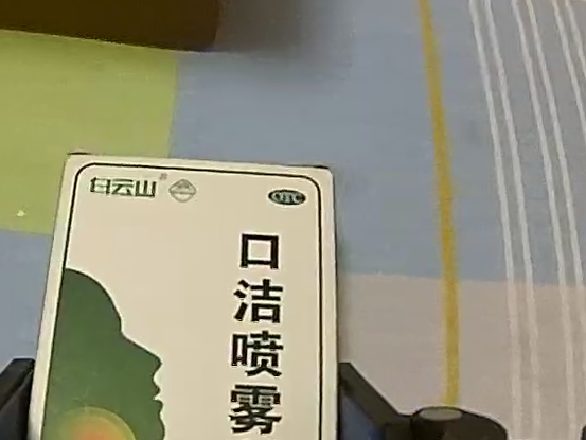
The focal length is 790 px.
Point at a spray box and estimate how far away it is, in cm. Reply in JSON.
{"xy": [191, 374], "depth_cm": 13.3}
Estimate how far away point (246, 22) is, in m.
0.217
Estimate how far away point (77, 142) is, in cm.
19.8
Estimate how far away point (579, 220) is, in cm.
18.8
